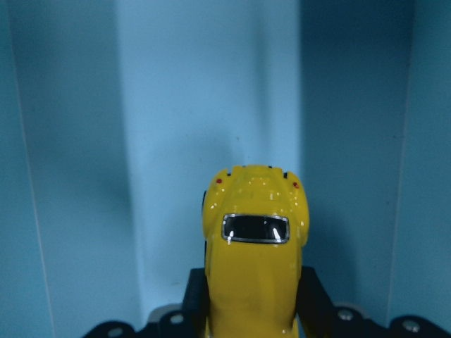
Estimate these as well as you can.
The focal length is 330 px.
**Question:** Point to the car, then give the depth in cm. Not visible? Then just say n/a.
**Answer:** 254,240, 13.3 cm

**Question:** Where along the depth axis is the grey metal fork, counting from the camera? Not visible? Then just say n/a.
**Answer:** n/a

